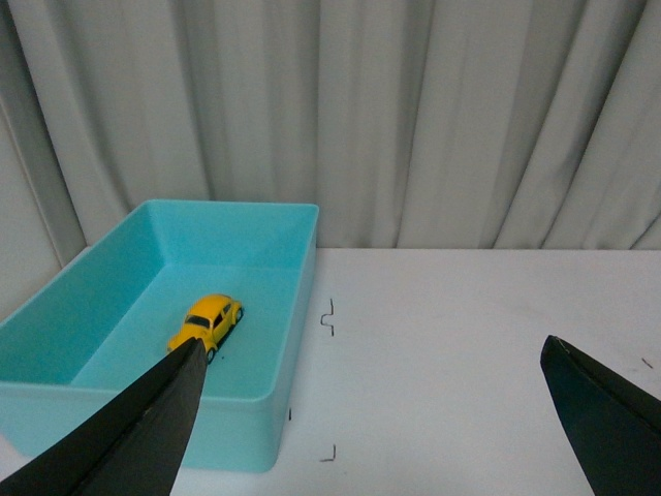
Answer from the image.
Which way is the yellow beetle toy at (206,322) from the fingertips, left or right, and how far? Answer in m. I'd say 0.133m to the left.
how far ahead along the gripper direction is the yellow beetle toy at (206,322)
Answer in m. Something like 0.248m.
